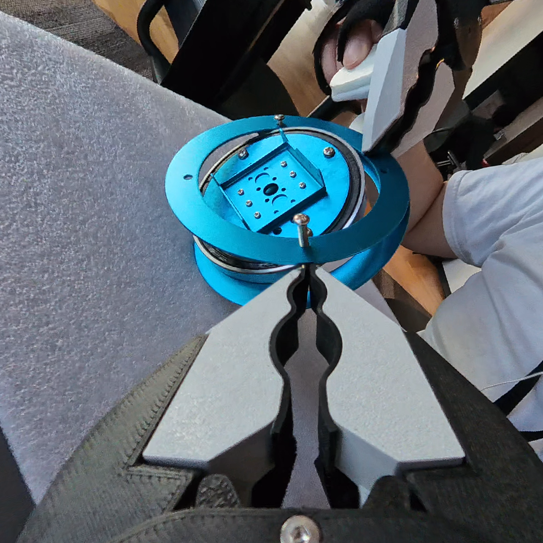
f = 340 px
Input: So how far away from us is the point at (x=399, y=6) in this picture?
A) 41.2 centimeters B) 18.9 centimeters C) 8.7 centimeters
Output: B
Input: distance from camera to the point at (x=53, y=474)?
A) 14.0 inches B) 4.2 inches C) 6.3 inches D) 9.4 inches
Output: B
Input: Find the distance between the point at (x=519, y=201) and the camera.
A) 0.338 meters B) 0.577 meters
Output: A
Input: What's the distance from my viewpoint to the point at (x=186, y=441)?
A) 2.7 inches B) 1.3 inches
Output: A
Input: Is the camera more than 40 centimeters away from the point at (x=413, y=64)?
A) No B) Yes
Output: A
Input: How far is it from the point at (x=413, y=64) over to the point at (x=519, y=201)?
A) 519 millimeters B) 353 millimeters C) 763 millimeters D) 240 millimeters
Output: D
